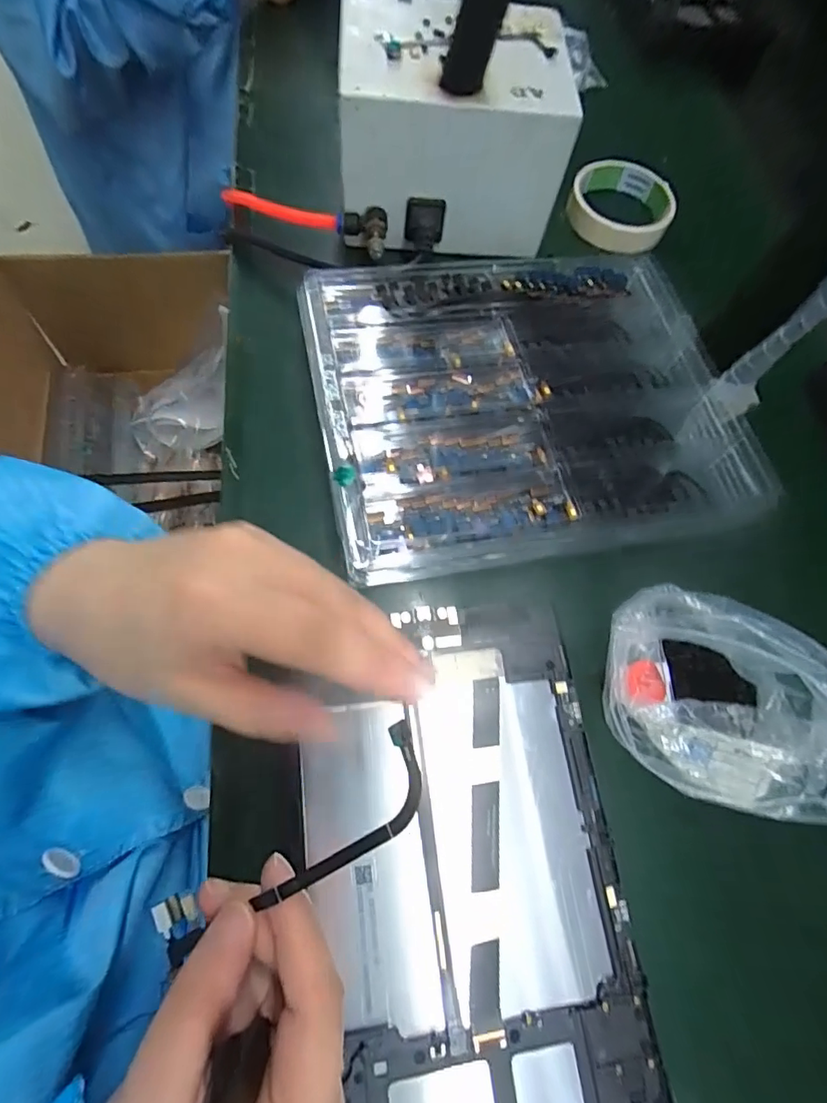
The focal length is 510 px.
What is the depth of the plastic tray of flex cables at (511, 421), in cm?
34.3
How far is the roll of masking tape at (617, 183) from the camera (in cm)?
44.3
